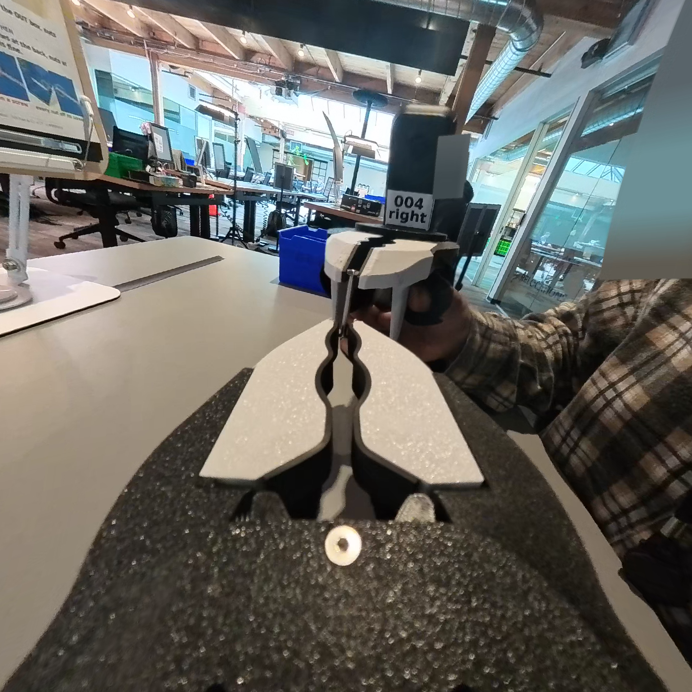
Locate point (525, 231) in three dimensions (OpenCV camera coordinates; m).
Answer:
(2.283, -1.454, 3.690)

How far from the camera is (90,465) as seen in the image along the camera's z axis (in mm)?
194

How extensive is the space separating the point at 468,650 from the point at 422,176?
0.253m

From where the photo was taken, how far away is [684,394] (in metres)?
0.207

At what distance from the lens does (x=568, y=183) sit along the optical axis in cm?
321.6

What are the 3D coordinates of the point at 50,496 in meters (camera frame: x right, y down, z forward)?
(-0.176, 0.089, 0.173)

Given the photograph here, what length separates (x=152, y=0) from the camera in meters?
3.645

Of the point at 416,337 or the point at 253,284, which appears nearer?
the point at 416,337

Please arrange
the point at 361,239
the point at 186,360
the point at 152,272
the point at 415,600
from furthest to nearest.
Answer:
the point at 152,272 → the point at 186,360 → the point at 361,239 → the point at 415,600

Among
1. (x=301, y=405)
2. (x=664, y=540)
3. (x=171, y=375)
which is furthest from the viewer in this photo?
(x=171, y=375)

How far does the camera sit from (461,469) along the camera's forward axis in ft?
0.218

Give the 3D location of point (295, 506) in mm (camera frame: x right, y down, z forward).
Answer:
(-35, 110, 199)

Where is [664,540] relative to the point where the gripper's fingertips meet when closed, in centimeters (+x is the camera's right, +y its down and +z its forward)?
(21.1, 13.8, 4.8)

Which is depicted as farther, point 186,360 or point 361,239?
point 186,360

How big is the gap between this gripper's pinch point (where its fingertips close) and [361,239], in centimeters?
5.5

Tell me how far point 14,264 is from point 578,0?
473.8 centimetres

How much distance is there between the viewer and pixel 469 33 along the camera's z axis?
3443 millimetres

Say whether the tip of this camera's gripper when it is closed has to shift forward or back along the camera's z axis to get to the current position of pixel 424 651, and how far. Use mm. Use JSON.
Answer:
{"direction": "back", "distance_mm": 105}

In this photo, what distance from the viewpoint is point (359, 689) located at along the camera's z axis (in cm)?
3.6

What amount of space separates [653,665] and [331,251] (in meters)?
0.292

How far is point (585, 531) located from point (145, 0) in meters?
6.283

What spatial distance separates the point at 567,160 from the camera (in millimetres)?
3323

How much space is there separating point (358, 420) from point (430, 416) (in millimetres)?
20

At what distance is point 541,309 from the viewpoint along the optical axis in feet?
10.581

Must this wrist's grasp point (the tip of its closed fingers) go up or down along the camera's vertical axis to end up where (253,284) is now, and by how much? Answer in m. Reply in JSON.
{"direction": "up", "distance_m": 0.112}

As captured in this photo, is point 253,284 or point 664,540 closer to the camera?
point 664,540

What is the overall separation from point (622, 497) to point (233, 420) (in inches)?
12.26
